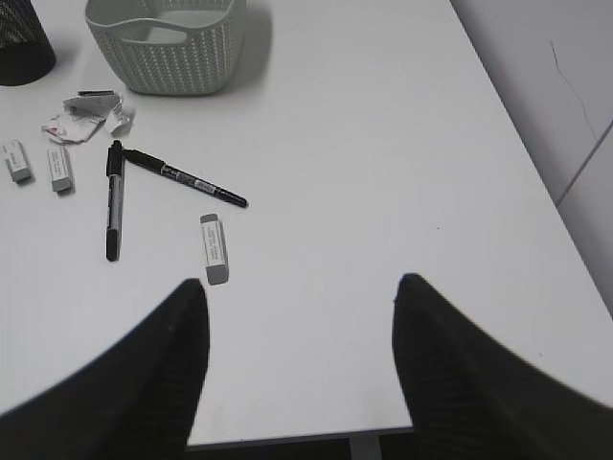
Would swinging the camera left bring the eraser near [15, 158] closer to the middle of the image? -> Yes.
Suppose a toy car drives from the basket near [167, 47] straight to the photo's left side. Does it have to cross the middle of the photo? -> No.
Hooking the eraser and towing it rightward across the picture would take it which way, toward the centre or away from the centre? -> Toward the centre.
